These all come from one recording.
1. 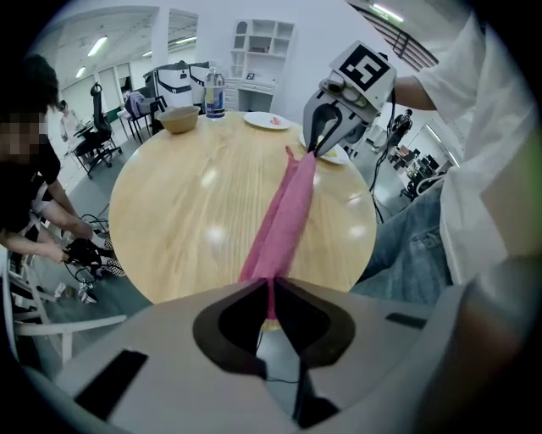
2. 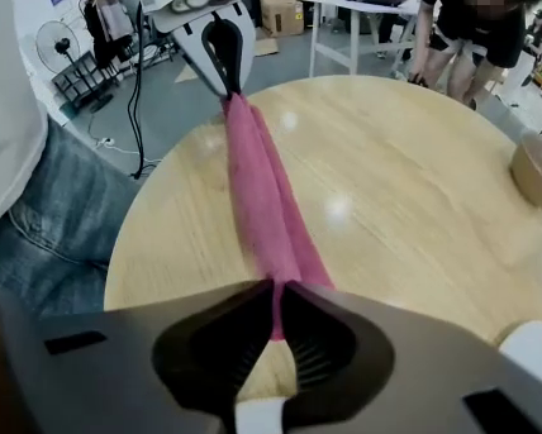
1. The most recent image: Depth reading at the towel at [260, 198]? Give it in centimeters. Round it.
16 centimetres
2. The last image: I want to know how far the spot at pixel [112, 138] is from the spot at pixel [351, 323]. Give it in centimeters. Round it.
235 centimetres
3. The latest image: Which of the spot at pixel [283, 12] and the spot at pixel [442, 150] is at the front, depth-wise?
The spot at pixel [442, 150]
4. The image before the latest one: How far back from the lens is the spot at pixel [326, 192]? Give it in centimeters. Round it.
24 centimetres
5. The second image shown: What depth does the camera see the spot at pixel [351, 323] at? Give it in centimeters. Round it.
7 centimetres
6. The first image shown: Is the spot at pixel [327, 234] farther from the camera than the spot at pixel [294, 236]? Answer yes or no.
Yes
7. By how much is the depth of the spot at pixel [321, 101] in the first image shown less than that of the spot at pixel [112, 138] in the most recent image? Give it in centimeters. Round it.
137 centimetres
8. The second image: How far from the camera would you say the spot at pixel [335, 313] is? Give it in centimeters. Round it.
7 centimetres
